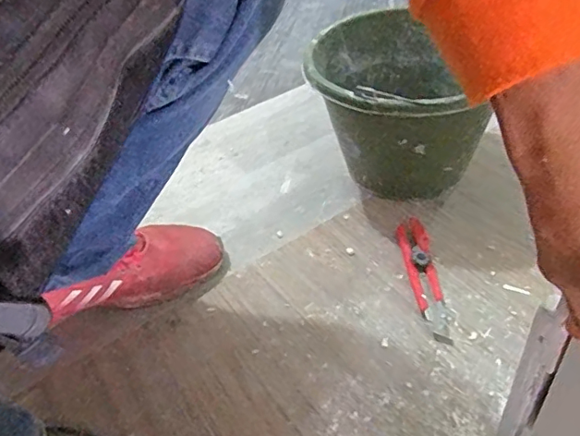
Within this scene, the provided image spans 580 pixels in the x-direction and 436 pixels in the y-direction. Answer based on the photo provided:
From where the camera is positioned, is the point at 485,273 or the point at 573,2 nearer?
the point at 573,2

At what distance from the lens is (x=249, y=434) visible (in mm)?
480

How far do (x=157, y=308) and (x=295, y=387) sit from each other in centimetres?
18.3

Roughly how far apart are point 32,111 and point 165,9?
8.2 centimetres

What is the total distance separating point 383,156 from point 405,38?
198 millimetres

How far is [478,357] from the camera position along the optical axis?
50.8cm

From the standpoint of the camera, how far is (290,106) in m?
0.876

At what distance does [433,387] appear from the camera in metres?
0.493

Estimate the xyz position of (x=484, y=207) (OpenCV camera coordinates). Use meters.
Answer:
(0.242, -0.013, 0.666)

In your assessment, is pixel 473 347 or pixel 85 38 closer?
pixel 85 38

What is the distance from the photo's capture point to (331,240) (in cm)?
64.5

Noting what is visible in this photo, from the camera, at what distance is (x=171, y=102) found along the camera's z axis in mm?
363

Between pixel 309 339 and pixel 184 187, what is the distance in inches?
12.20

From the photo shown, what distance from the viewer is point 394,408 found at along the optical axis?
482mm

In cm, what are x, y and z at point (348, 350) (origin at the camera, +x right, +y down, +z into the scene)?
(5.8, 13.2, 53.2)

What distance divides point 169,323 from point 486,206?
40.6 centimetres

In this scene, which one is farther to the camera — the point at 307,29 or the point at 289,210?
the point at 307,29

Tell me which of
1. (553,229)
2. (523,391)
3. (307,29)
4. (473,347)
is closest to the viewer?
(553,229)

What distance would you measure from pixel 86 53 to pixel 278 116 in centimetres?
66.3

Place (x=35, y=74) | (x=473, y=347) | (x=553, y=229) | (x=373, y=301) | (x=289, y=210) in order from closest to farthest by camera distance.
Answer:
(x=35, y=74) → (x=553, y=229) → (x=473, y=347) → (x=373, y=301) → (x=289, y=210)

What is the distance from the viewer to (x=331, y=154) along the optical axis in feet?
2.536

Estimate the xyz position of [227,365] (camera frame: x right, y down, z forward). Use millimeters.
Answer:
(-62, 147, 535)

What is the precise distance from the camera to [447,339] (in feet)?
1.718
